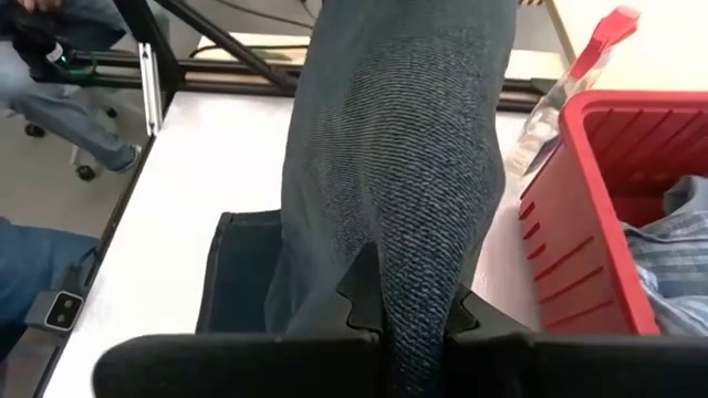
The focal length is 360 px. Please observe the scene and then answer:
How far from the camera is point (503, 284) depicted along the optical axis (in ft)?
1.706

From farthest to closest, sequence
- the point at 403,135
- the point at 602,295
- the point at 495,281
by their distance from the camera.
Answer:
the point at 495,281 → the point at 602,295 → the point at 403,135

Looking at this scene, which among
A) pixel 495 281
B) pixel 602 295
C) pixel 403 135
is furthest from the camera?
pixel 495 281

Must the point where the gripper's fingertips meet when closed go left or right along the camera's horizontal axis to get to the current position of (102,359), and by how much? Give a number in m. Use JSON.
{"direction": "left", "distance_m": 0.036}

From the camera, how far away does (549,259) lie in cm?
46.6

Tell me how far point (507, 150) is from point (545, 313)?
11.38 inches

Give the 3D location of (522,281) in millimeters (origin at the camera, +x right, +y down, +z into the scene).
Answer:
(244, 118, 522)

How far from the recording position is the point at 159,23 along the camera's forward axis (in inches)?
24.23

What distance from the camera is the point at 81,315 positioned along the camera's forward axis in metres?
0.496

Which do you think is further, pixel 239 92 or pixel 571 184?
pixel 239 92

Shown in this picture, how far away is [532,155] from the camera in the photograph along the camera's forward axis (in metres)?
0.552

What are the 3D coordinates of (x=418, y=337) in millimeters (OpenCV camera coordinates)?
(12, 27, 70)

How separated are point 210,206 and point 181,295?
0.146 meters

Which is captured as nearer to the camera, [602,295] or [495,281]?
[602,295]

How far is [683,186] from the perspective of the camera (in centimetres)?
43.7

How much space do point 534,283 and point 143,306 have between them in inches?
22.14

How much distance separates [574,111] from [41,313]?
68.4cm

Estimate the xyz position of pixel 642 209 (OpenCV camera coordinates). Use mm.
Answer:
(420, 13, 521)

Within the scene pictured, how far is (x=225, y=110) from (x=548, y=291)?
619mm

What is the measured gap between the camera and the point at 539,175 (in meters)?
0.485

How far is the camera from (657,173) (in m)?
0.483

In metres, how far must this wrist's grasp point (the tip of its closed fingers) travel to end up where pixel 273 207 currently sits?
0.493

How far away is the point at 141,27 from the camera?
1.892 ft

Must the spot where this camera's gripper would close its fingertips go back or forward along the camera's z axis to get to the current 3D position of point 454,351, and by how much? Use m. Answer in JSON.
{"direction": "back", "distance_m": 0.044}

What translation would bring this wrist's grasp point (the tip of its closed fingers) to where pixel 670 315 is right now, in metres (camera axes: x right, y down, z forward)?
(0.279, 0.087, 0.217)

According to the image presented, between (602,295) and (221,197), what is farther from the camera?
(221,197)
